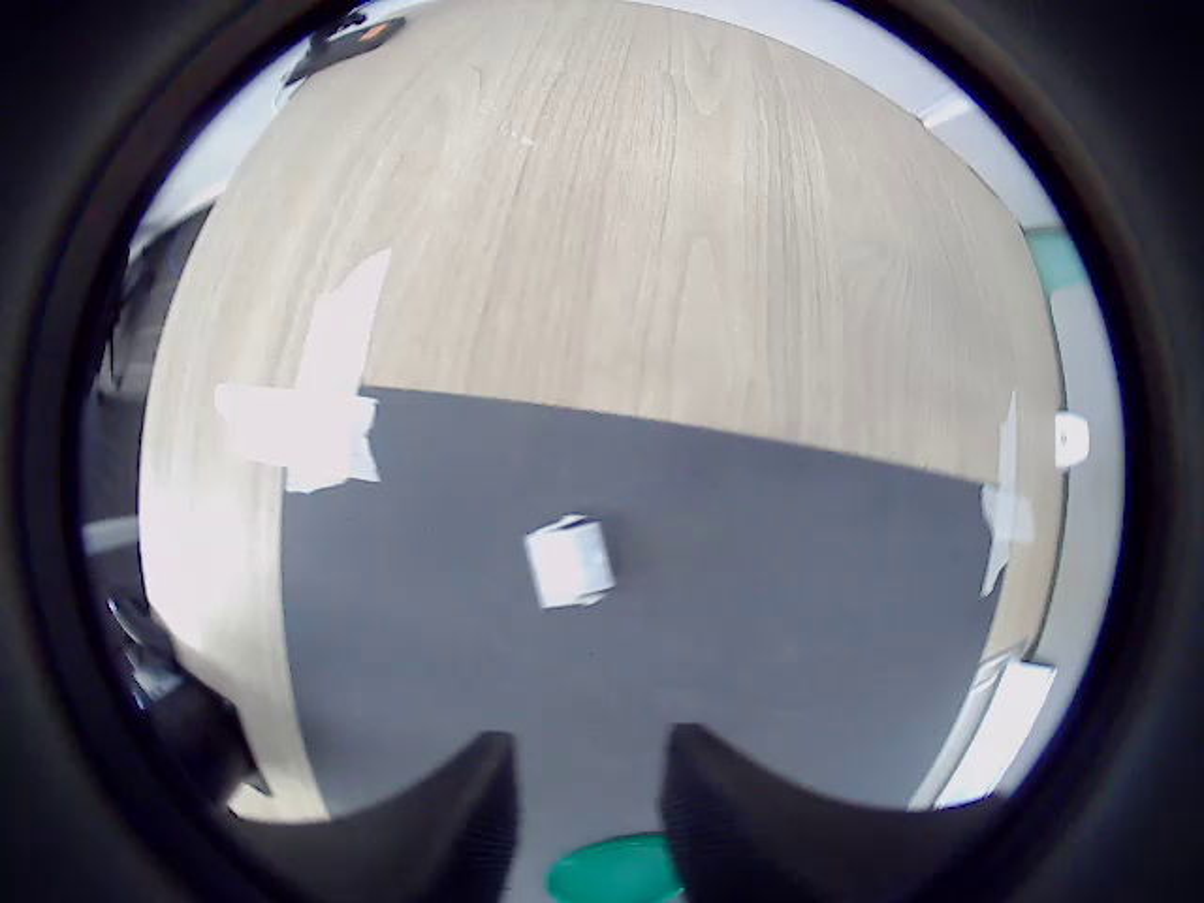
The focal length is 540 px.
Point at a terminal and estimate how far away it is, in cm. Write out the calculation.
Pixel: (569, 561)
Endpoints: (558, 522), (580, 605)
Span in pixels = sqrt((580 - 558)^2 + (605 - 522)^2) = 86 px
Physical span ≈ 2.9 cm
Depth = focal length * physical span / span in pixels = 540 * 2.9 / 86 = 18.2 cm
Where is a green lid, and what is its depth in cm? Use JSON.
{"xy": [619, 870], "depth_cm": 18.4}
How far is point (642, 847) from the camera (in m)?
0.18
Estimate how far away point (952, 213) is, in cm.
22.9
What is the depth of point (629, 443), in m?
0.19
